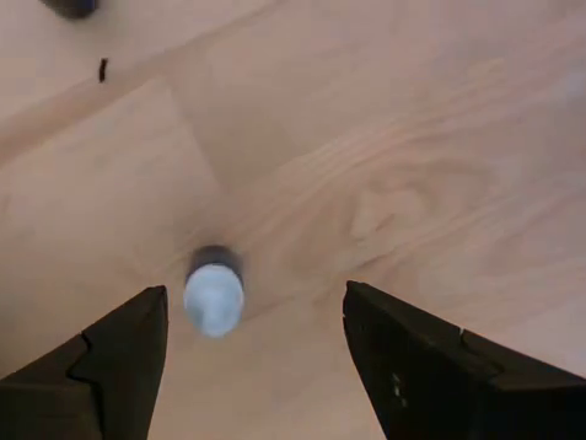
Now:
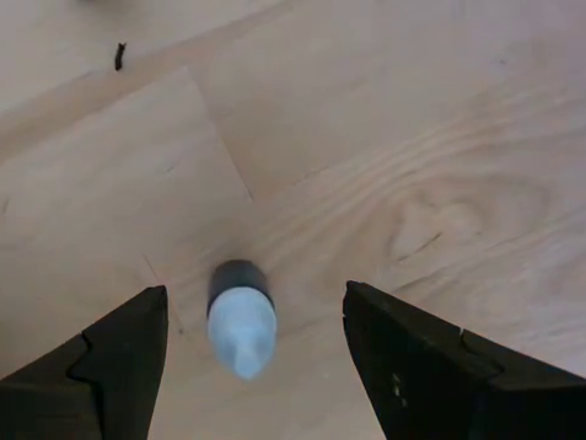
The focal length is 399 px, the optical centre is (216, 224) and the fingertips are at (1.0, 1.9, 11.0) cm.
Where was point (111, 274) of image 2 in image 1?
[103, 264]
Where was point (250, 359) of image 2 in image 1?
[217, 323]
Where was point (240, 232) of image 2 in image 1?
[214, 221]
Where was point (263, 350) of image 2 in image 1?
[229, 316]
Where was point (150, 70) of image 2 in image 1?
[130, 81]
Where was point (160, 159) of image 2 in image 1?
[141, 159]
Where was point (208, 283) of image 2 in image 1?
[187, 267]
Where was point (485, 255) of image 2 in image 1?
[434, 233]
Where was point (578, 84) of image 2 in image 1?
[510, 78]
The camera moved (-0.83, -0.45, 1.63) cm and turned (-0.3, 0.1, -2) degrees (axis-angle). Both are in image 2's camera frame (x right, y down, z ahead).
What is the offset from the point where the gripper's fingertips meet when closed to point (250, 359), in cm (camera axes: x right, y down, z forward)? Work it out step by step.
Same point in image 1: (217, 323)
Lens distortion: small
With the camera's turn undone = (217, 323) rotated by (0.3, -0.1, 2) degrees = (213, 321)
Parallax in y = 321 - 359 = -38 px
Pixels from centre = 321 - 224 = 97 px
Depth = (focal length · move down - pixels from centre · move ahead) / parallax = (399 · (-0.45) - 97 · 1.63) / (-38) = (-179.55 - 158.11) / (-38) = -337.66 / (-38) = 8.9 cm
Right of the camera = (x - centre x) · depth / focal length = (250 - 216) · 8.9 / 399 = 0.8 cm
Down from the camera = (y - centre y) · depth / focal length = (359 - 224) · 8.9 / 399 = 3.0 cm
Offset = (right, down, depth) - fingertips = (0.8, 3.0, 8.9) - (1.0, 1.9, 11.0) = (-0.2, 1.1, -2.1) cm
Between the fingers? yes
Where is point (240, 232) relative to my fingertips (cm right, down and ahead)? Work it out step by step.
Same point in image 1: (214, 221)
Lens distortion: small
With the camera's turn undone = (214, 221) rotated by (0.3, -0.1, 2) degrees = (213, 219)
Parallax in x = 213 - 240 = -27 px
Pixels from centre = 213 - 216 = -3 px
Depth = (focal length · move right - pixels from centre · move ahead) / parallax = (399 · (-0.83) - (-3) · 1.63) / (-27) = (-331.17 - (-4.89)) / (-27) = -326.28 / (-27) = 12.1 cm
Right of the camera = (x - centre x) · depth / focal length = (240 - 216) · 12.1 / 399 = 0.7 cm
Down from the camera = (y - centre y) · depth / focal length = (232 - 224) · 12.1 / 399 = 0.2 cm
Offset = (right, down, depth) - fingertips = (0.7, 0.2, 12.1) - (1.0, 1.9, 11.0) = (-0.3, -1.7, 1.1) cm
Between the fingers? no
